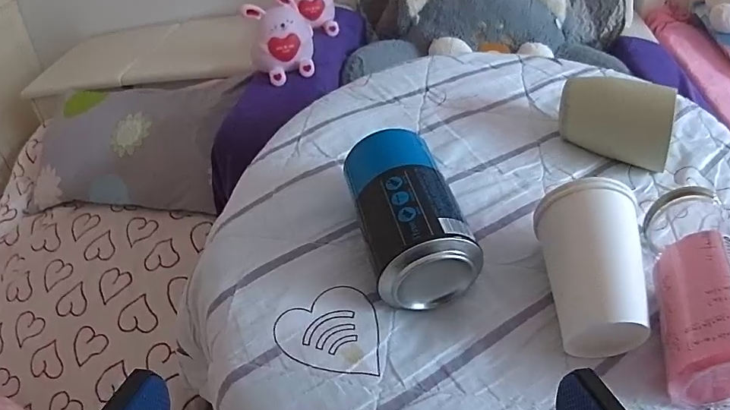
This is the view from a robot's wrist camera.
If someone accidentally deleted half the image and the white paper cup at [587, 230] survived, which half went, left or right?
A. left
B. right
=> A
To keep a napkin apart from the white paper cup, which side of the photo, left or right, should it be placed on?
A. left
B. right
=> A
